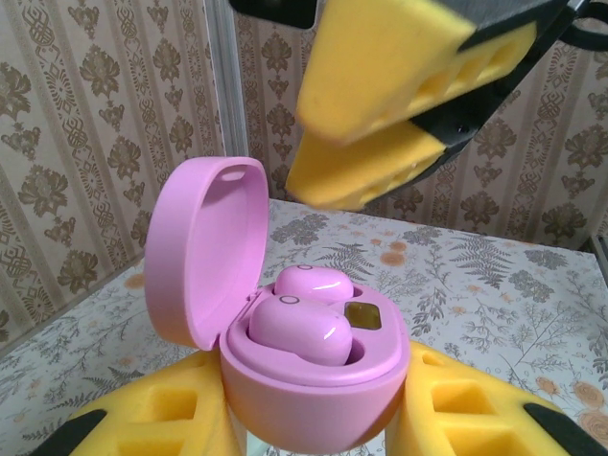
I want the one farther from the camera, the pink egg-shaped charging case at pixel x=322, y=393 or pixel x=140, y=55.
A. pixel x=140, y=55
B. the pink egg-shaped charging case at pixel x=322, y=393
A. pixel x=140, y=55
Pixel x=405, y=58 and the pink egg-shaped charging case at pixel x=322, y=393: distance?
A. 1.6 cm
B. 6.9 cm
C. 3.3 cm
B. 6.9 cm
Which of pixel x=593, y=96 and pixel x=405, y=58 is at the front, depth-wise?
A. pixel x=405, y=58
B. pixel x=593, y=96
A. pixel x=405, y=58
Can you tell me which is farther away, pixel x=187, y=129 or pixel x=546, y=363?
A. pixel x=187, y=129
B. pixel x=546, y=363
A. pixel x=187, y=129
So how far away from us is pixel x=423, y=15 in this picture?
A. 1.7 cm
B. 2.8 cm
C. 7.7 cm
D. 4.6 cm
C. 7.7 cm
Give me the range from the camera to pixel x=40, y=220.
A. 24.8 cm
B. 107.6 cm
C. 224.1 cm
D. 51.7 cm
D. 51.7 cm
